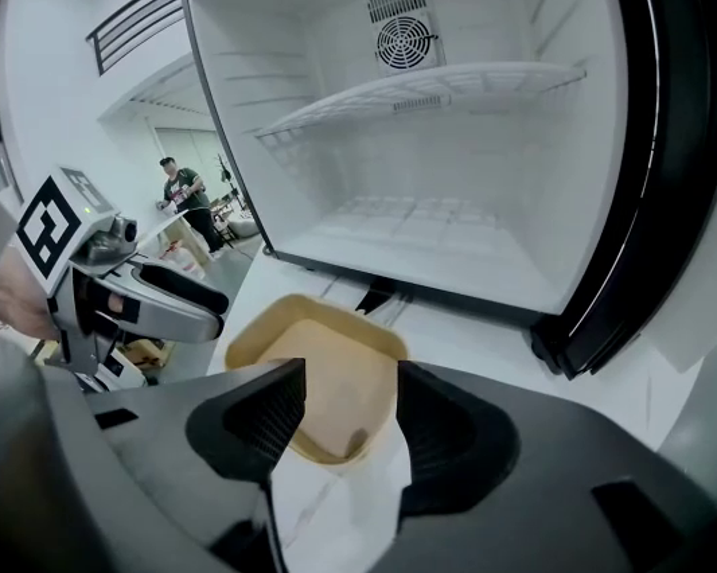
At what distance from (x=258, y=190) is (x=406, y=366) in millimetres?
295

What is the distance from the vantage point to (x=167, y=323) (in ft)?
0.371

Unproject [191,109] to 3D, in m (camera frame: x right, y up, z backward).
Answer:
(-3.304, 3.391, -2.372)

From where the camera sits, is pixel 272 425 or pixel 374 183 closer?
pixel 272 425

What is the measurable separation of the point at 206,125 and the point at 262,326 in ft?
18.491

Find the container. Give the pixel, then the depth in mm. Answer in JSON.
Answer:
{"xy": [315, 342], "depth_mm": 225}

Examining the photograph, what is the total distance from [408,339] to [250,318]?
22.9 centimetres

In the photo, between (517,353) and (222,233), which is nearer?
(517,353)

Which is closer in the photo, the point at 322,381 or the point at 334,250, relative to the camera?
the point at 322,381

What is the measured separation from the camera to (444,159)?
0.877 feet

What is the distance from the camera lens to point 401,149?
11.51 inches

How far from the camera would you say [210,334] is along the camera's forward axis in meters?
0.136

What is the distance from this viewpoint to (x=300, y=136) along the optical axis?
27.8cm

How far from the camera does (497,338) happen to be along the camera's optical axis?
0.185m

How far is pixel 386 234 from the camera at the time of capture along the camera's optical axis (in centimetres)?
25.9

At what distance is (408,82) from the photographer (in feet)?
0.383

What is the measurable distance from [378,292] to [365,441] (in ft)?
0.495

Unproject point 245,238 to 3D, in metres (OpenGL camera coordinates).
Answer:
(-1.900, 0.773, -3.065)

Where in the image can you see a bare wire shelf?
(429, 94)
